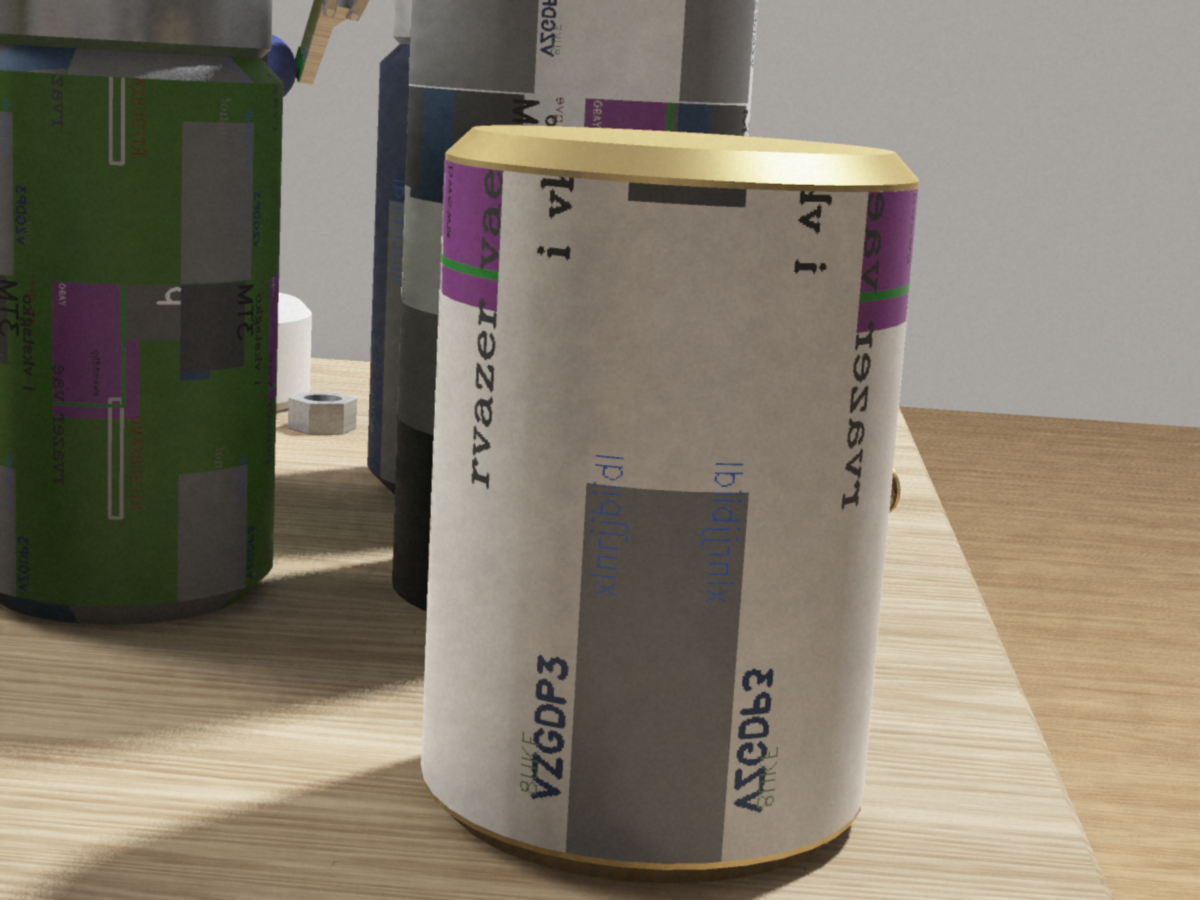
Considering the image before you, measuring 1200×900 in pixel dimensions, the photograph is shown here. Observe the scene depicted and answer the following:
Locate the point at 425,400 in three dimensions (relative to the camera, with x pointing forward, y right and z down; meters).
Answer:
(0.403, -0.038, -0.011)

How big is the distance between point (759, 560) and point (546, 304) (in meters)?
0.048

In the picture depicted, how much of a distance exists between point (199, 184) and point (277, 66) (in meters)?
0.751

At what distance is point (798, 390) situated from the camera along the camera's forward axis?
0.265 meters

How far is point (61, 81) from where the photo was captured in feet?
1.177

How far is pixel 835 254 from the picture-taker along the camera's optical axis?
0.263 metres

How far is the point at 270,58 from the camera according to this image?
1.091 metres

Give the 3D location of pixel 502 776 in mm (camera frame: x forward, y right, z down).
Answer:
(280, -15, 49)

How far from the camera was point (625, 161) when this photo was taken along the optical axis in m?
0.257

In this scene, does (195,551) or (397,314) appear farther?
(397,314)

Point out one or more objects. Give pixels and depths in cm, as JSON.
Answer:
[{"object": "nut", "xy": [322, 413], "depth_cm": 59.0}]

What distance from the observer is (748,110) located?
0.406 metres

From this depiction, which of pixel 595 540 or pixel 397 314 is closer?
pixel 595 540

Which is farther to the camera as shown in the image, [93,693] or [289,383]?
[289,383]

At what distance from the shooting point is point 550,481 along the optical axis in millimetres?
267

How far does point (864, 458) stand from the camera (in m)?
0.277

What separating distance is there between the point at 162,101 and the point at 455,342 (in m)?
0.118

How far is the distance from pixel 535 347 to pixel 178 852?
95mm
